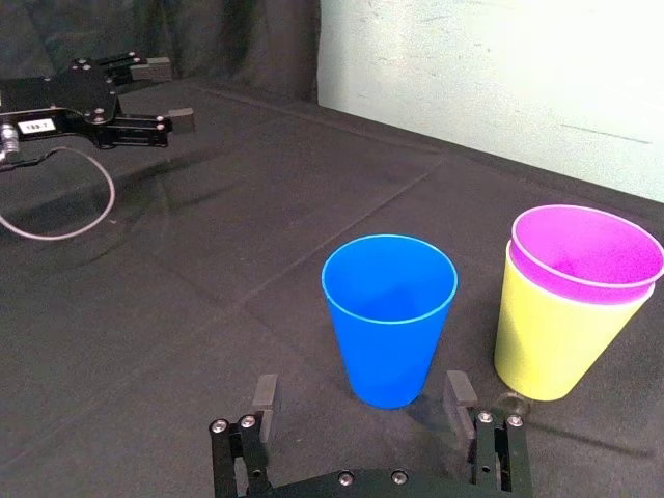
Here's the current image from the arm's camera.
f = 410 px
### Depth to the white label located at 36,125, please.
Approximately 29.8 cm.

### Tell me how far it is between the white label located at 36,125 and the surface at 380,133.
Around 36.8 cm.

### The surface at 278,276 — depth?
Roughly 32.1 cm.

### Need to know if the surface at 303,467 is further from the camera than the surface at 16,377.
no

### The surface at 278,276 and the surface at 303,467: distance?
Approximately 15.0 cm.

